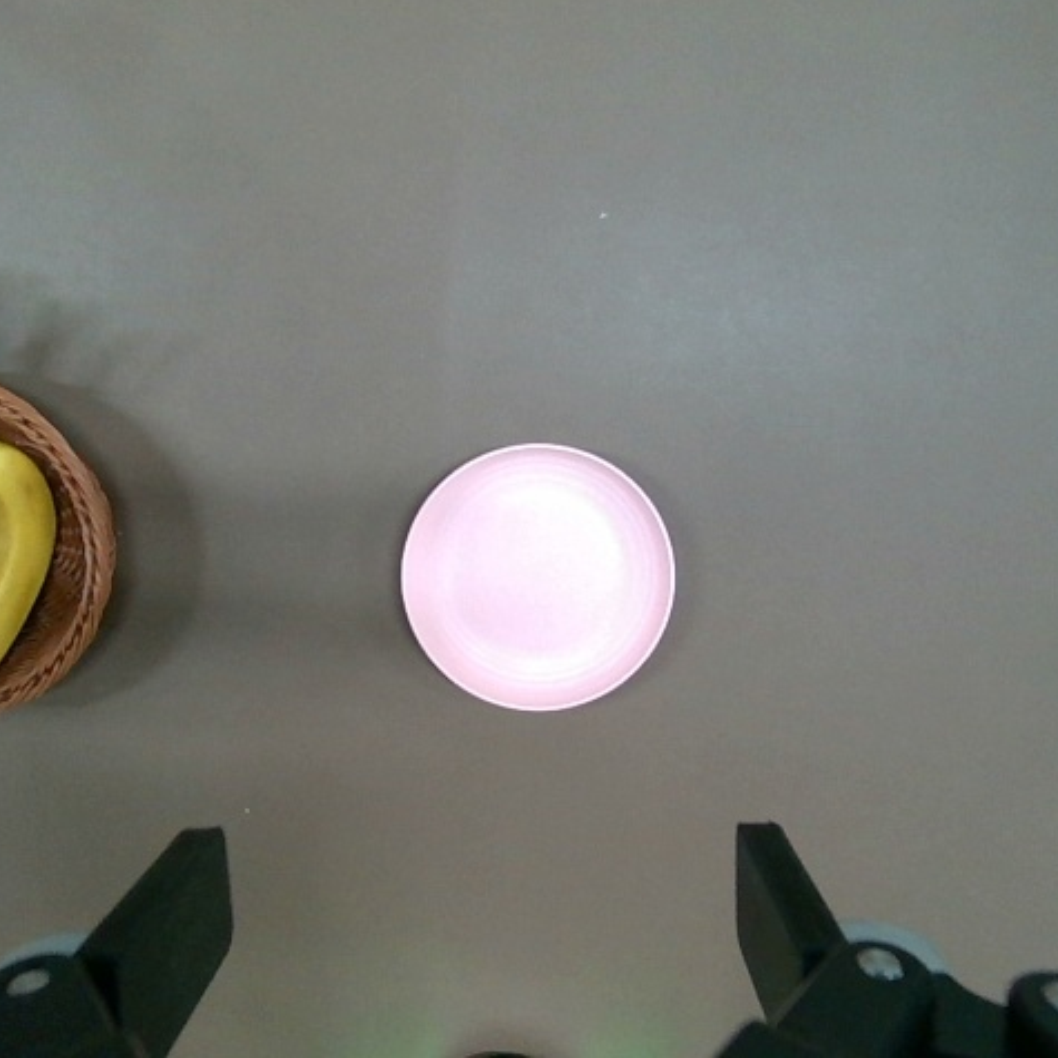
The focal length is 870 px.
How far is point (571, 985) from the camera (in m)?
0.70
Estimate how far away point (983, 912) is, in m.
0.68
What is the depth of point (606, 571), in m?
0.64
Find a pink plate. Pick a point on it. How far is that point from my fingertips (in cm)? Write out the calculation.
Where the fingertips would meet: at (482, 840), depth ≈ 16.4 cm
Pink plate: at (537, 578), depth ≈ 63.8 cm
Forward = object depth - fingertip depth = 63.8 - 16.4 = 47.4 cm
Right of the fingertips ≈ 0.9 cm
Down from the fingertips ≈ -2.2 cm
Distance = √(forward² + right² + down²) = √(47.4² + 0.9² + (-2.2)²) = 47.5 cm
